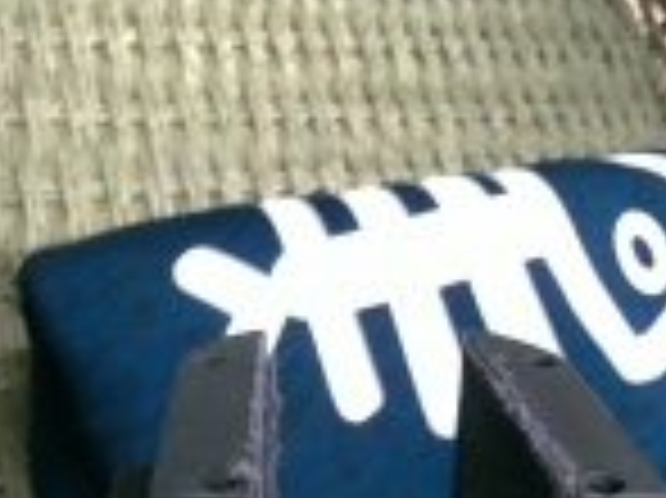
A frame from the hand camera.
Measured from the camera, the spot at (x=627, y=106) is 13.7 in away.
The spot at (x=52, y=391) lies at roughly 7.7 in from the camera.
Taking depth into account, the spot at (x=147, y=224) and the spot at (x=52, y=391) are 1.6 in apart.
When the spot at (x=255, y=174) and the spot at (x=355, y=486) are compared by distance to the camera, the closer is the spot at (x=355, y=486).
